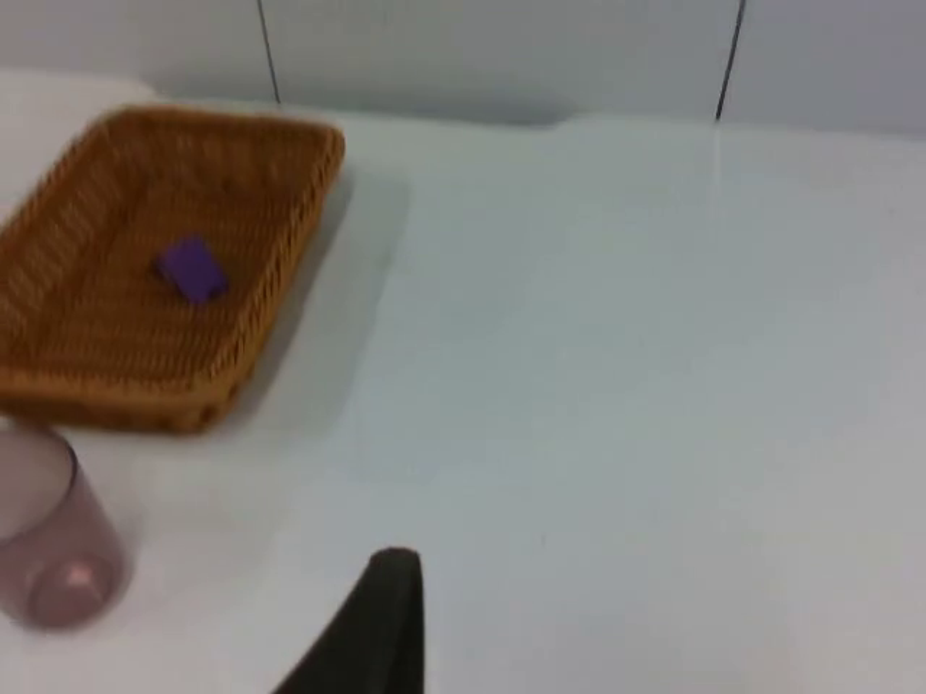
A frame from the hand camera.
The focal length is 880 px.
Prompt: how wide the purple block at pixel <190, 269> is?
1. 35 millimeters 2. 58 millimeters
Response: 1

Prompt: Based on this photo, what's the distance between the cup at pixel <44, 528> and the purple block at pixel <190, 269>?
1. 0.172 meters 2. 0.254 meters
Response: 2

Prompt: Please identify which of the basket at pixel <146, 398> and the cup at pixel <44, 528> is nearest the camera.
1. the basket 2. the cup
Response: 2

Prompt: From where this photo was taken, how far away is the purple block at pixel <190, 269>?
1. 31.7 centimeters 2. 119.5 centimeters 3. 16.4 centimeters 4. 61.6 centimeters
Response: 4

